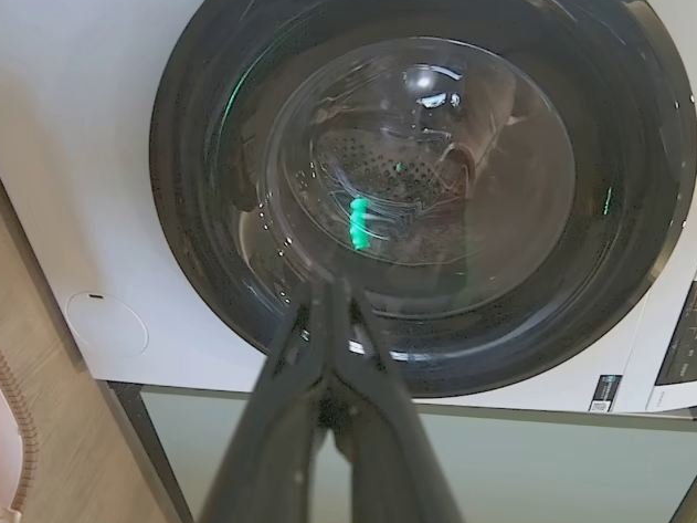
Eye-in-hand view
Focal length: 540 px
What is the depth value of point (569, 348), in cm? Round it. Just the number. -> 56
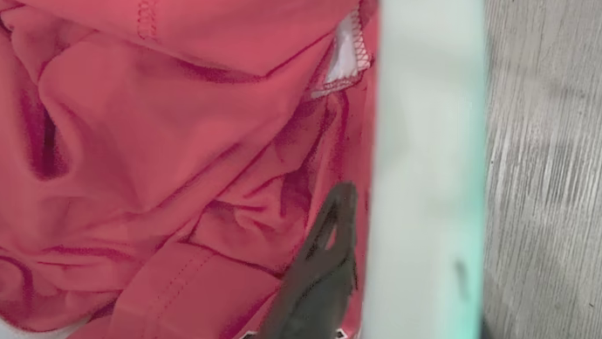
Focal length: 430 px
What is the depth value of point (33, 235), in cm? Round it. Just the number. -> 16
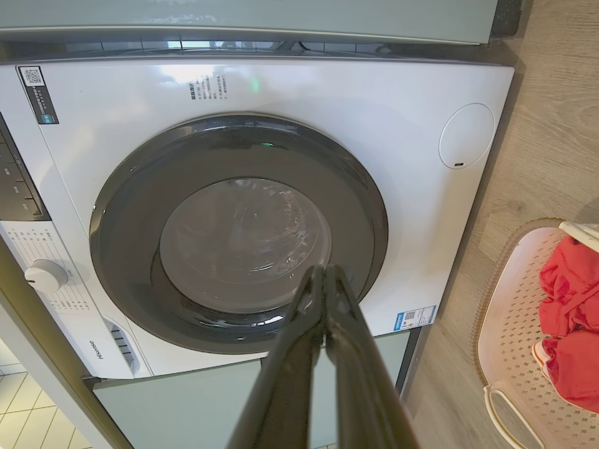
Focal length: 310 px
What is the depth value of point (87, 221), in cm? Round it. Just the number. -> 49
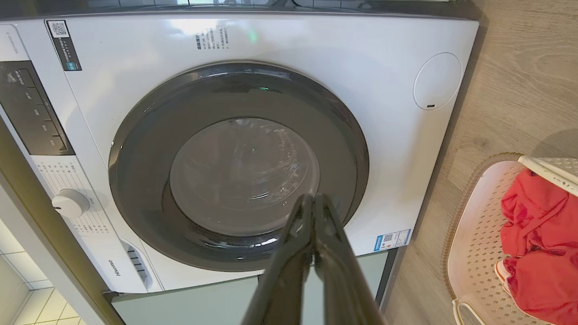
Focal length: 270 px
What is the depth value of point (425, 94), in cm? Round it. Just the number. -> 52
